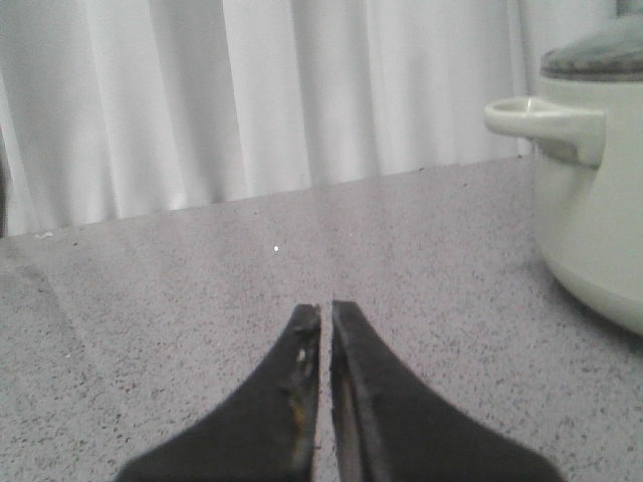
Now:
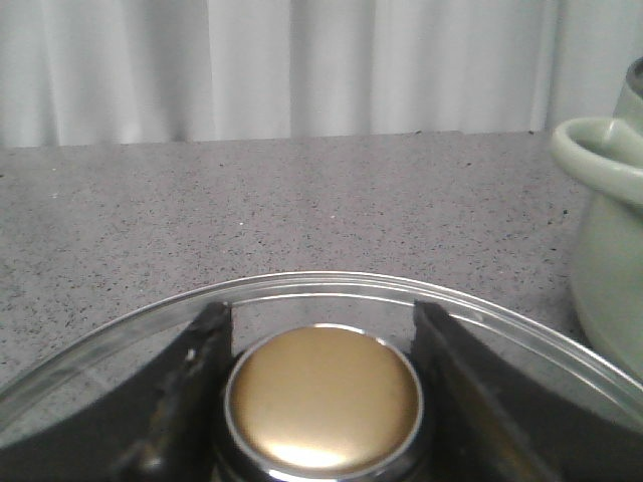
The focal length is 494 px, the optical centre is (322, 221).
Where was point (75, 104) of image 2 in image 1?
[132, 182]
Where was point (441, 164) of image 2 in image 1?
[441, 188]
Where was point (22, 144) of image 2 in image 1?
[89, 221]
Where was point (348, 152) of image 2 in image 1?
[361, 190]
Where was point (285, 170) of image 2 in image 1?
[309, 209]
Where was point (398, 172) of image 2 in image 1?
[404, 198]
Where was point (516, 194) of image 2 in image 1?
[506, 200]
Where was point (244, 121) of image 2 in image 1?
[271, 178]
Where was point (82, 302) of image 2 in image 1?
[157, 311]
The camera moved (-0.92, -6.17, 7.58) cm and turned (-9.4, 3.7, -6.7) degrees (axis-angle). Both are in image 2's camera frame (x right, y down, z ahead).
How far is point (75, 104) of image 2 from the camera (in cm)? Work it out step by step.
In image 1: (132, 182)
Lens distortion: small
Corrected for the turn = (132, 182) rotated by (9.4, -3.7, 6.7) degrees = (99, 71)
Parallax in y = 71 − 104 = -33 px
Pixels from centre = 71 − 221 = -150 px
Depth = (focal length × move down − pixels from centre × move ahead) ÷ parallax = (494 × (-6.17) − (-150) × 7.58) ÷ (-33) = (-3047.98 − (-1137)) ÷ (-33) = -1910.98 ÷ (-33) = 57.9 cm
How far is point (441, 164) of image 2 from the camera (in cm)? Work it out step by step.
In image 1: (441, 188)
Lens distortion: small
Corrected for the turn = (441, 188) rotated by (9.4, -3.7, 6.7) degrees = (418, 119)
Parallax in y = 119 − 164 = -45 px
Pixels from centre = 119 − 221 = -102 px
Depth = (focal length × move down − pixels from centre × move ahead) ÷ parallax = (494 × (-6.17) − (-102) × 7.58) ÷ (-45) = (-3047.98 − (-773.16)) ÷ (-45) = -2274.82 ÷ (-45) = 50.6 cm
